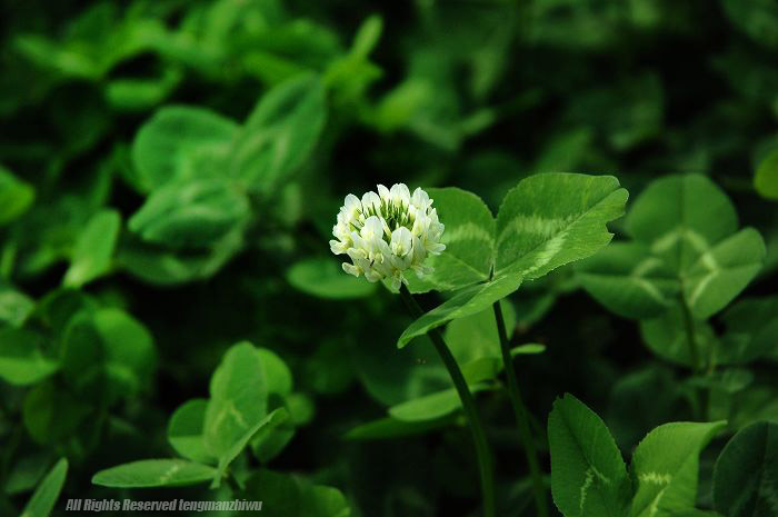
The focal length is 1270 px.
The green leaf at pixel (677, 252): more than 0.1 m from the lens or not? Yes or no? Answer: yes
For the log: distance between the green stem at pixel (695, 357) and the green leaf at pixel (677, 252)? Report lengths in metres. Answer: about 0.024 m
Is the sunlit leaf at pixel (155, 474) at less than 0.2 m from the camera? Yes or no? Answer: no
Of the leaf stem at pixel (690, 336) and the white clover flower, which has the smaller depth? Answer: the white clover flower
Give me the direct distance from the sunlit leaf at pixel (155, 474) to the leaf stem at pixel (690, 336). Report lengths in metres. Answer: about 0.120 m
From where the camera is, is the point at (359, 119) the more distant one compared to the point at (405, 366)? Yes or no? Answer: yes
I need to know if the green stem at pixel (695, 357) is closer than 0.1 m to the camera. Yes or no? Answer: no
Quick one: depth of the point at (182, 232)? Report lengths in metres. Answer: about 0.311 m
